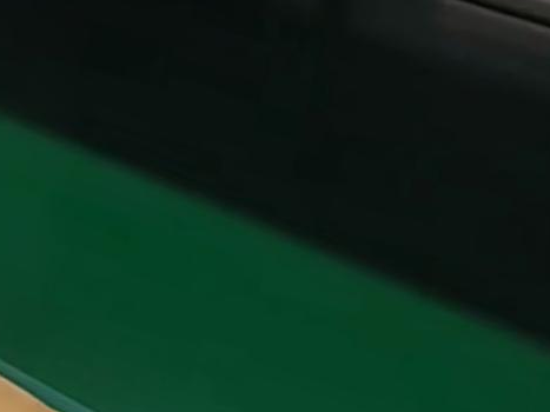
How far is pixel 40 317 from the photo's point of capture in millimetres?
623

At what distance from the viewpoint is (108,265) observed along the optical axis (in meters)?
0.657

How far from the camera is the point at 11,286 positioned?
604 millimetres

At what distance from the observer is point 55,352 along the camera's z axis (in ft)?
2.086

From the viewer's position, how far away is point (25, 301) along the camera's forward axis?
2.014ft

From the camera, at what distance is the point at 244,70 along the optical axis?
0.715 m

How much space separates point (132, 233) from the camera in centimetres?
67.0

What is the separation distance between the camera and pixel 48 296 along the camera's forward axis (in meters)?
0.625

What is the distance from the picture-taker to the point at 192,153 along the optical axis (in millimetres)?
701
